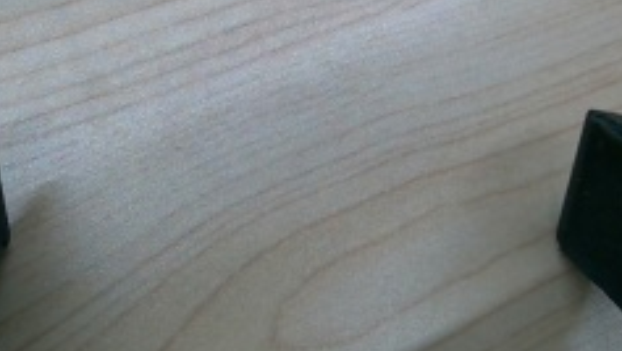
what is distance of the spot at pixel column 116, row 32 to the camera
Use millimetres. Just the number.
106
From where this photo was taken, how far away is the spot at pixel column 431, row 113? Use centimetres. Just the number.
10.8
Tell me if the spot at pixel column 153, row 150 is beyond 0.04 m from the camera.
yes
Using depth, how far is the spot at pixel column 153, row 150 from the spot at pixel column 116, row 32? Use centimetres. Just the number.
2.6
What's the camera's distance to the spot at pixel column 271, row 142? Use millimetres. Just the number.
102
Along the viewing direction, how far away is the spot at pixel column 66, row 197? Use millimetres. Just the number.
94
